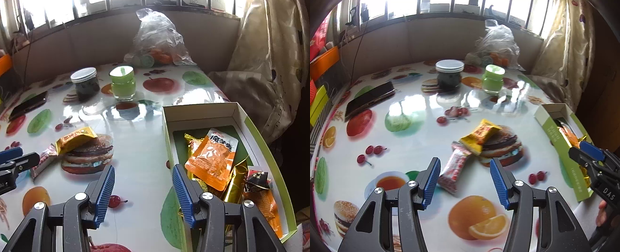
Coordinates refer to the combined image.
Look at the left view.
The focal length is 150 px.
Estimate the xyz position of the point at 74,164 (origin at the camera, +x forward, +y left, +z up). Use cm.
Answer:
(19.8, 12.5, -6.2)

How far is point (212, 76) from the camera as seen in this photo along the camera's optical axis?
23.39 inches

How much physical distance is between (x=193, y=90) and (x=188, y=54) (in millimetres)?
176

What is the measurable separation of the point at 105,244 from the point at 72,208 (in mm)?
111

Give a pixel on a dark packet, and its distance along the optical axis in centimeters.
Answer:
(258, 178), 12.9 centimeters

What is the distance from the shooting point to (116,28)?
1.519 feet

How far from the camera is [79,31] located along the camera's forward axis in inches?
17.27

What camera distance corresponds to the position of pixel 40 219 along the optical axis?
0.149ft

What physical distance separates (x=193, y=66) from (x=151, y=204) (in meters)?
0.45

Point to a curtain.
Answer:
[268,63]

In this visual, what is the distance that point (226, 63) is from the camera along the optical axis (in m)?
0.59

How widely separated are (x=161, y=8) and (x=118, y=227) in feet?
2.16

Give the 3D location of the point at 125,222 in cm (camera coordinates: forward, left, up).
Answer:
(14.2, 3.3, -11.4)

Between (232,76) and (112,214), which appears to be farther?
(232,76)

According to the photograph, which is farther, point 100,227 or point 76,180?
point 76,180

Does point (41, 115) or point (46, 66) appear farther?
point (46, 66)

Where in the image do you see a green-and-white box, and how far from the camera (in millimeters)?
[261, 139], 180 millimeters

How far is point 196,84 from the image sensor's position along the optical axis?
36.1cm

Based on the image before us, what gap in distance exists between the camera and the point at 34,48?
0.41 metres

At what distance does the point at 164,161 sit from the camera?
205 millimetres
